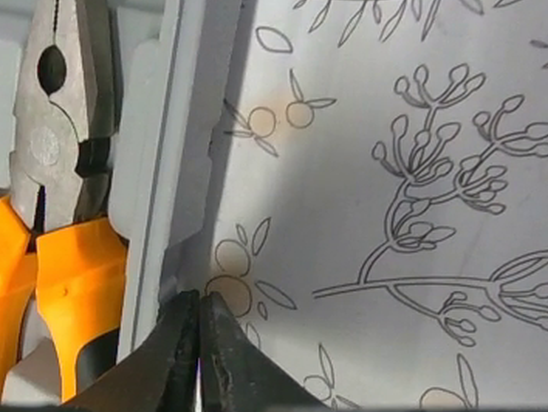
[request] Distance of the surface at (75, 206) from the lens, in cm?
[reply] About 13.3cm.
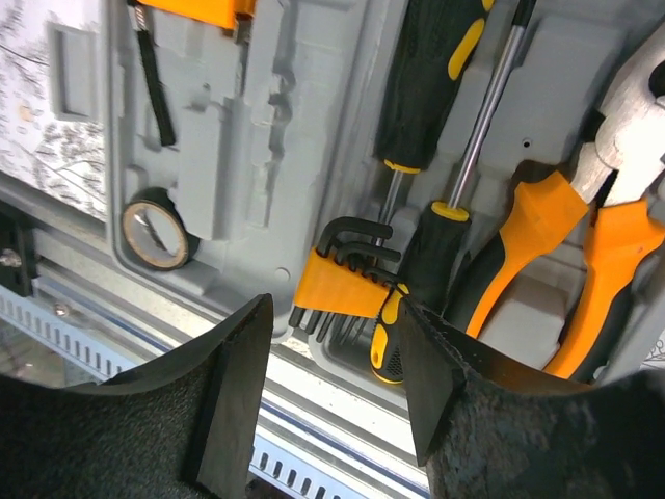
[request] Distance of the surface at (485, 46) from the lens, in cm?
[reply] About 13.1cm.
